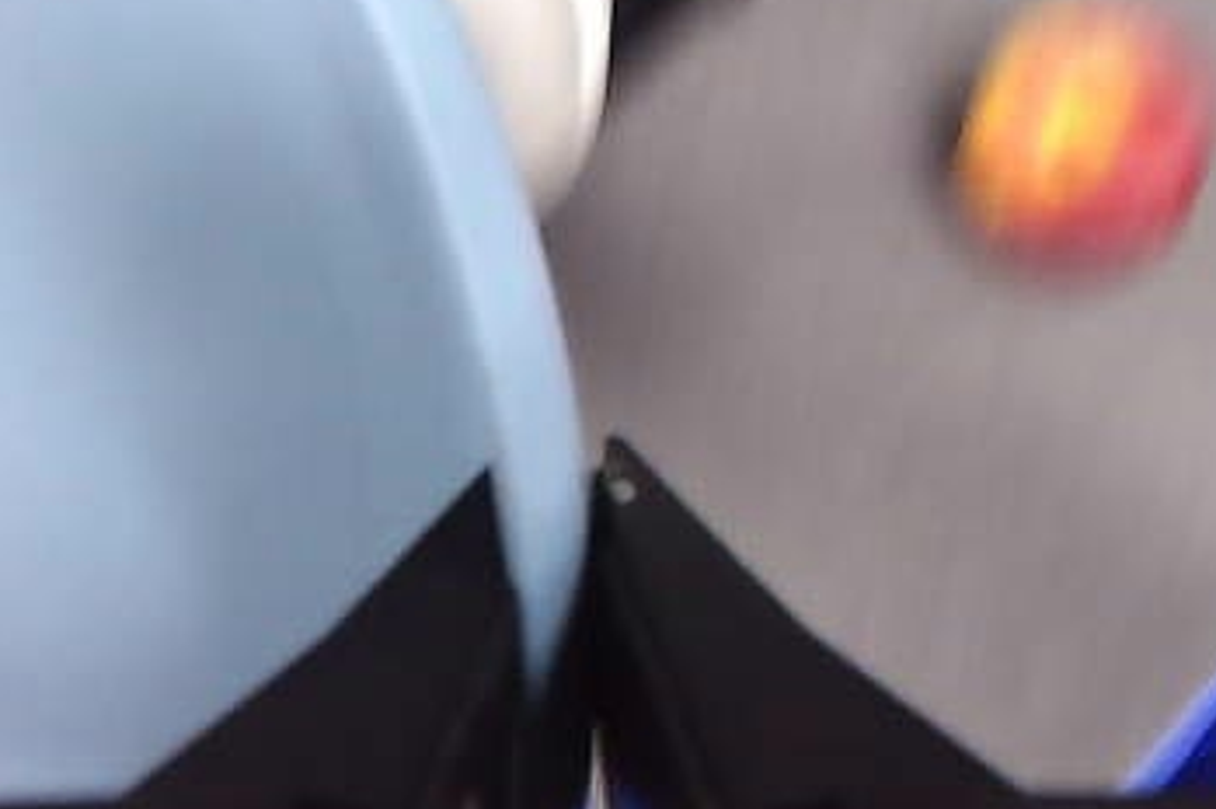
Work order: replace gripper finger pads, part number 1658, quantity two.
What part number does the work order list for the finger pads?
Part number 1658
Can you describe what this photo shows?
A black gripper holds the rim of a pale blue, curved object over a grey surface, with a blurry red and yellow fruit at the upper right.
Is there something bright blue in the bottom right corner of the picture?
Yes, a bit of something bright blue shows in that corner.
What's the actual width across the apple near [1092, 127] in centimetres?
Edge to edge, the apple near [1092, 127] spans 7.1 centimetres.
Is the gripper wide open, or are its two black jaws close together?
The tips of the two black jaws are close together, with the rim of a pale blue object between them.
